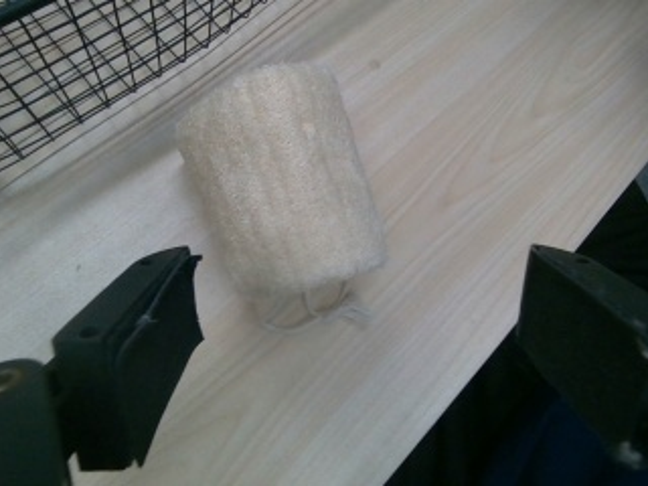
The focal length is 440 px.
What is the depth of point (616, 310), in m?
0.071
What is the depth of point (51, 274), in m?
0.178
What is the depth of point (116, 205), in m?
0.188
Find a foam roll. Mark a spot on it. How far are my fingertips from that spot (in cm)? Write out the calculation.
Where the fingertips would meet: pixel (353, 272), depth ≈ 11.4 cm
Foam roll: pixel (264, 134), depth ≈ 14.5 cm
Ahead = object depth − fingertip depth = 14.5 − 11.4 = 3.1 cm
Right of the fingertips ≈ -2.7 cm
Down from the fingertips ≈ -4.3 cm
Straight-line distance = √(ahead² + right² + down²) = √(3.1² + (-2.7)² + (-4.3)²) = 5.9 cm
